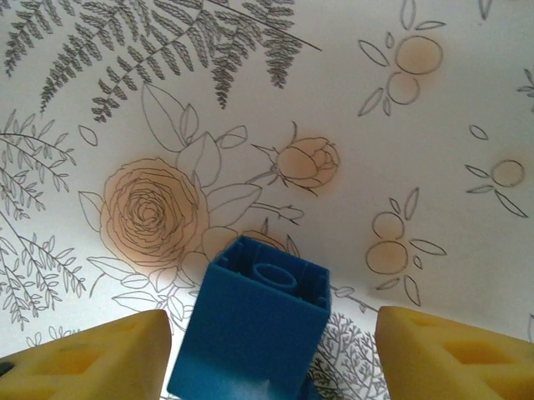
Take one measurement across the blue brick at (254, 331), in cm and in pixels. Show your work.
Physical span ≈ 3.1 cm
Edge pixels: (193, 311), (315, 351)
Apparent span = sqrt((315 - 193)^2 + (351 - 311)^2) = 128 px
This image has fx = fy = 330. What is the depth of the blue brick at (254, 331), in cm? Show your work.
Distance = focal length * physical span / apparent span = 330 * 3.1 / 128 = 8.0 cm
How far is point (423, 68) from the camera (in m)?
0.094
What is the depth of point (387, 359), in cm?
8.5
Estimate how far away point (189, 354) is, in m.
0.082
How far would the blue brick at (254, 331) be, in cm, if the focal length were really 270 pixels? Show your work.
Distance = focal length * physical span / apparent span = 270 * 3.1 / 128 = 6.5 cm
